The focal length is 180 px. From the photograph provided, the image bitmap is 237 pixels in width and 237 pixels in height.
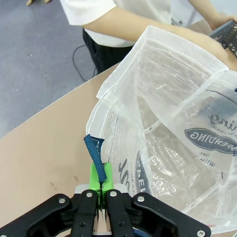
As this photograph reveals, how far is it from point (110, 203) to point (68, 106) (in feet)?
1.160

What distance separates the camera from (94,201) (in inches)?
3.69

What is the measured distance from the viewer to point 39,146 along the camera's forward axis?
0.392 meters

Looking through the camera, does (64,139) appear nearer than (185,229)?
No

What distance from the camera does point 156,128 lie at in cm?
38.0

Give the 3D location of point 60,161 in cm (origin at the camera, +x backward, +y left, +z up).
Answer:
(-38.5, 13.3, -9.8)

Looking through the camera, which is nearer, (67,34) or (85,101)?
(85,101)

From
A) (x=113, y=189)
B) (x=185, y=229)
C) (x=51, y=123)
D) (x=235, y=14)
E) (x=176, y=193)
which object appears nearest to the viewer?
(x=185, y=229)

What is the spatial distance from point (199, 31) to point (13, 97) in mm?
1526

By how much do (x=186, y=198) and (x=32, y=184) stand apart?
0.348 metres

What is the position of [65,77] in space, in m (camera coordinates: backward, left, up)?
(-1.481, 0.456, 0.362)

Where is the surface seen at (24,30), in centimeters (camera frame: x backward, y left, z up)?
(-166.0, 103.2, 100.5)

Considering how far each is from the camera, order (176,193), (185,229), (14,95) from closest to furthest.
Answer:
(185,229)
(176,193)
(14,95)

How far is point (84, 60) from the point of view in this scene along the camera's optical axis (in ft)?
5.034

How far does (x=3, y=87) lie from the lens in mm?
1450

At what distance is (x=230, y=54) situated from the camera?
19.04 inches

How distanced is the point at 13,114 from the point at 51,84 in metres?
0.437

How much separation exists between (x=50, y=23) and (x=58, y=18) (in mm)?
108

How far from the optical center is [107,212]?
8.7 centimetres

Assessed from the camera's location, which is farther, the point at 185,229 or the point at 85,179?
the point at 85,179

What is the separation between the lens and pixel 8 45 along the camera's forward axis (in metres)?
1.601

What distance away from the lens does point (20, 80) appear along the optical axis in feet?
4.814

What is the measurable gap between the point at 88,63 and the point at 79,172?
1306 mm
